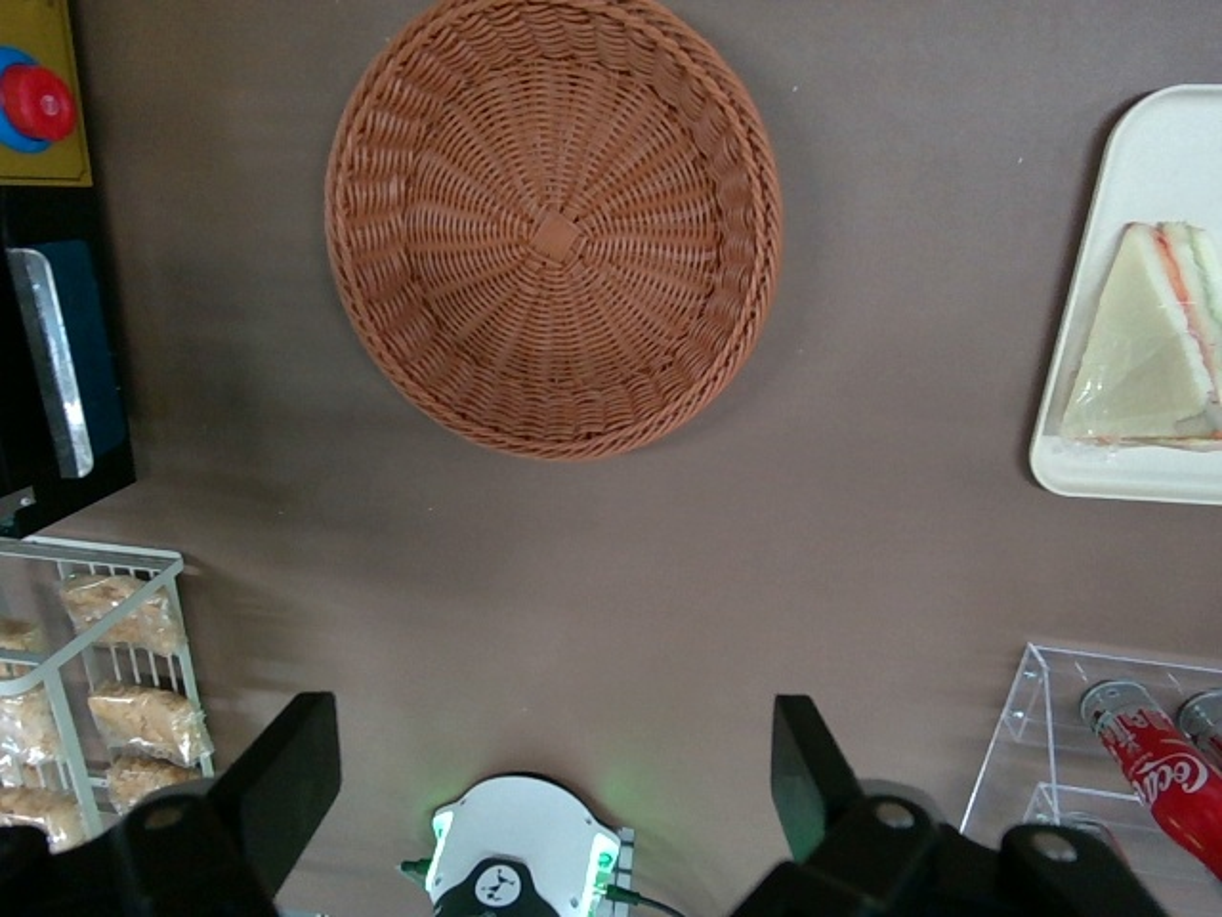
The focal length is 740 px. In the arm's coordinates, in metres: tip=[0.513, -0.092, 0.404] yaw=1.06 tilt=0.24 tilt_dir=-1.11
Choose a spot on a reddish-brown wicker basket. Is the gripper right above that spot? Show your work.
Reddish-brown wicker basket: pixel (554, 222)
Going straight down, the gripper lands at: (670, 347)
Offset right in the picture ~ -0.078 m
Offset up in the picture ~ 0.085 m
Picture right, in the arm's axes = (cos(yaw), sin(yaw)) = (cos(1.06), sin(1.06)) = (0.489, 0.872)
Picture up, in the arm's axes = (-sin(yaw), cos(yaw)) = (-0.872, 0.489)
Move = offset right * picture right + offset up * picture up = -0.078 * (0.489, 0.872) + 0.085 * (-0.872, 0.489) = (-0.112, -0.026) m
Target = tip + move = (0.513, -0.092) + (-0.112, -0.026) = (0.401, -0.118) m
Length of the move = sqrt((-0.112)**2 + (-0.026)**2) = 0.115 m
Lined up (within 0.02 m)? 0.115 >= 0.02, so no
